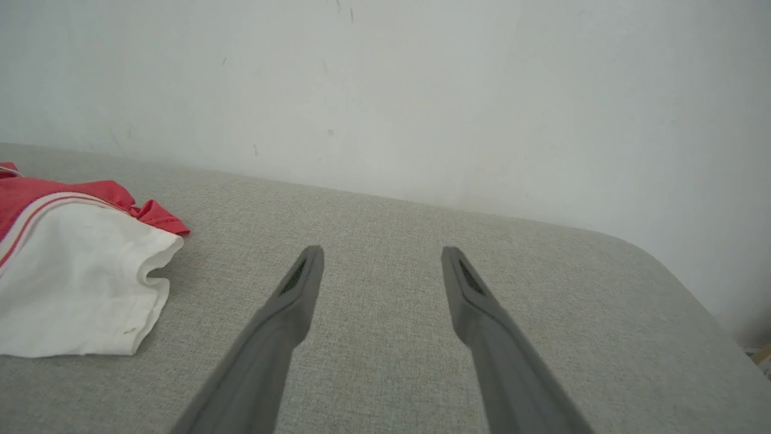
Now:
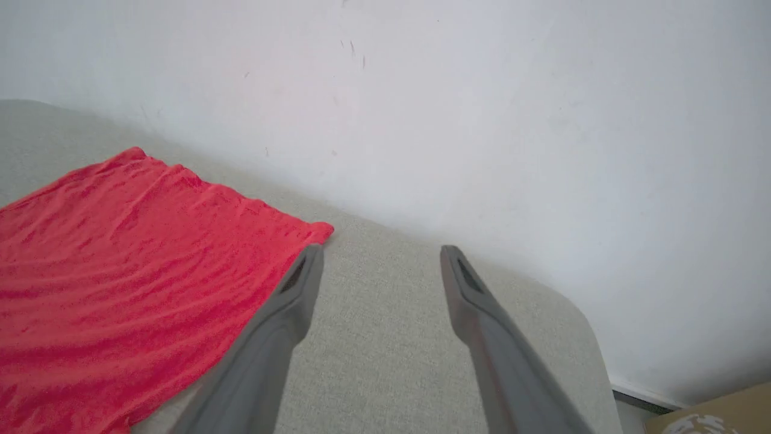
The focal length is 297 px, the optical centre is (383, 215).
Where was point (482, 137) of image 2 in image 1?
[491, 76]
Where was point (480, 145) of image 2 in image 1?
[490, 86]
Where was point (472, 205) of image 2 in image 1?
[492, 161]
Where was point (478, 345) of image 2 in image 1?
on the gripper
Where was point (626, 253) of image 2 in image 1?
[664, 180]
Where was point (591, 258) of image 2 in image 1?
[629, 195]
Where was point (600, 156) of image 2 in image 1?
[619, 70]
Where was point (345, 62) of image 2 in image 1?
[332, 20]
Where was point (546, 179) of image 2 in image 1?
[567, 110]
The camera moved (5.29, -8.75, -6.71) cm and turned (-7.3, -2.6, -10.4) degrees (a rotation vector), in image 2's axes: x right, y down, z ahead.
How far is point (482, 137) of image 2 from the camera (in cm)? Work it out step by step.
Same point in image 1: (491, 76)
Lens distortion: small
Without the rotation = (491, 76) rotated by (7.3, 2.6, 10.4) degrees = (544, 49)
Shift in y = 49 − 137 = -88 px
Pixels from centre = 49 − 215 = -166 px
Depth = (focal length × move down − pixels from centre × move ahead) / shift = (297 × (-8.75) − (-166) × (-6.71)) / (-88) = (-2598.75 − 1113.86) / (-88) = -3712.61 / (-88) = 42.2 cm
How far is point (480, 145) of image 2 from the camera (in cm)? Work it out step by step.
Same point in image 1: (490, 86)
Lens distortion: small
Without the rotation = (490, 86) rotated by (7.3, 2.6, 10.4) degrees = (540, 60)
Shift in y = 60 − 145 = -85 px
Pixels from centre = 60 − 215 = -155 px
Depth = (focal length × move down − pixels from centre × move ahead) / shift = (297 × (-8.75) − (-155) × (-6.71)) / (-85) = (-2598.75 − 1040.05) / (-85) = -3638.8 / (-85) = 42.8 cm
